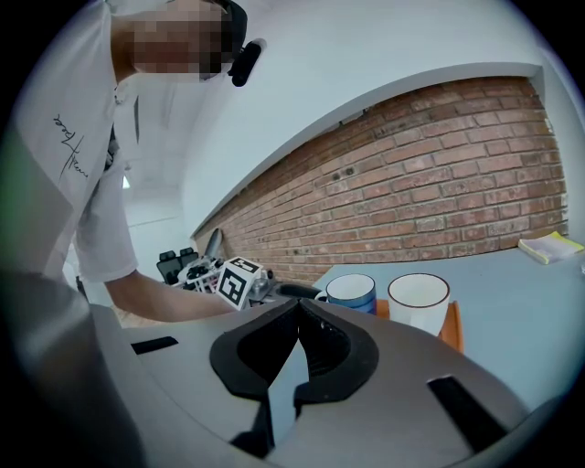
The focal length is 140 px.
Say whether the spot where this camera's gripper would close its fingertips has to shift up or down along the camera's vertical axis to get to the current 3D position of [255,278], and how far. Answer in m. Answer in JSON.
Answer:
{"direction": "down", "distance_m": 0.026}

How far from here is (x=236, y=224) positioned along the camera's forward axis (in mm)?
1344

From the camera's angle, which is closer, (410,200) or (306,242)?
(410,200)

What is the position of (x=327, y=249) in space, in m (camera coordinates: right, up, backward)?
(0.158, -0.085, -0.725)

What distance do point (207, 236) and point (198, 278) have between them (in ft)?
4.416

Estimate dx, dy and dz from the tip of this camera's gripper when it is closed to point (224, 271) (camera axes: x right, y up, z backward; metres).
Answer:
(-0.122, -0.014, -0.117)

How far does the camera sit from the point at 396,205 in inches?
18.69

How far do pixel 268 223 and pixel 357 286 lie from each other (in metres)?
0.877

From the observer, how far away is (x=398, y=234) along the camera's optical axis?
492 mm

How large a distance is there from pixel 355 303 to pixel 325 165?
63.0 centimetres

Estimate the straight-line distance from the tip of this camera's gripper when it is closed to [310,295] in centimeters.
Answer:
16.4

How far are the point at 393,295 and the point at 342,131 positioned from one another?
26.34 inches

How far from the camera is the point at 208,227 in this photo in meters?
2.053

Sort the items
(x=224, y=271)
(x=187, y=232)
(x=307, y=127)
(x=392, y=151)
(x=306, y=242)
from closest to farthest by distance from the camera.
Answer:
(x=224, y=271)
(x=392, y=151)
(x=307, y=127)
(x=306, y=242)
(x=187, y=232)

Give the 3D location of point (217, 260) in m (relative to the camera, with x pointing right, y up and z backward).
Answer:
(-0.887, -0.297, -1.386)

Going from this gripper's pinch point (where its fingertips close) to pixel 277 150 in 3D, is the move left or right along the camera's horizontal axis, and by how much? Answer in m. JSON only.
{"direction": "left", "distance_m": 0.096}

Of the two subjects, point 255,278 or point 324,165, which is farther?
point 324,165

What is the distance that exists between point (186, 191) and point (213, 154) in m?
1.948

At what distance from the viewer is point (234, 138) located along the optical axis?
861 mm

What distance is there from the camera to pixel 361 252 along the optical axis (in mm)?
611

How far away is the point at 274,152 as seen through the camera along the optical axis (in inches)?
25.54

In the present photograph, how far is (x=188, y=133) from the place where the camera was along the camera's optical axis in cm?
174.8

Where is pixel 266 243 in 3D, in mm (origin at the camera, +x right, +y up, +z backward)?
(-246, -76, -1071)

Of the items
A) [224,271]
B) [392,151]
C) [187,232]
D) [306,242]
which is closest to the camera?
[224,271]

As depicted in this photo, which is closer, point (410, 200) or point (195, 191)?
point (410, 200)

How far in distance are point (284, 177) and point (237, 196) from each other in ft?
2.101

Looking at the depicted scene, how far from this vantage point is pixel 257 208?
1.050m
